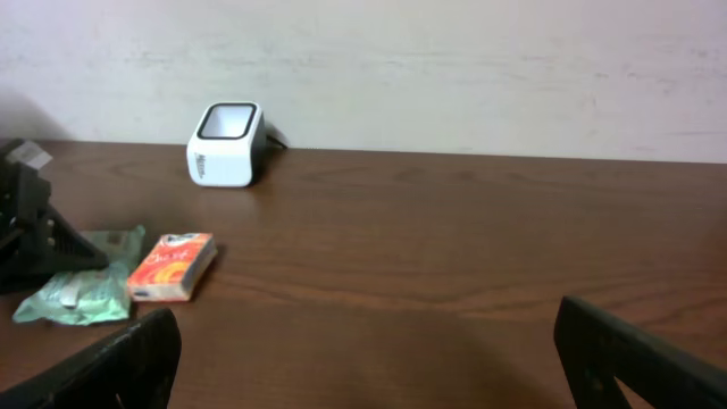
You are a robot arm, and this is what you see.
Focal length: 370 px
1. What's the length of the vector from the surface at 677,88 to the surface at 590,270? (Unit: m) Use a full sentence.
Measured in 3D, the distance from the surface at 677,88 to the surface at 590,270 is 0.358 m.
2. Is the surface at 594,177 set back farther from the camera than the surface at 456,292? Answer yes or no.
yes
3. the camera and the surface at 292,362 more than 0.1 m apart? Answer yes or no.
yes
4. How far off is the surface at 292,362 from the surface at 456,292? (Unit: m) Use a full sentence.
Between the surface at 456,292 and the surface at 292,362, the distance is 0.153 m.
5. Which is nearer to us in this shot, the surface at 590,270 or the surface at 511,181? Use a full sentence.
Looking at the surface at 590,270 and the surface at 511,181, the camera sits closer to the surface at 590,270.
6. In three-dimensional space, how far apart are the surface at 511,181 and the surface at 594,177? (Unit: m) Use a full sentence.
distance from the surface at 511,181 to the surface at 594,177 is roughly 0.124 m
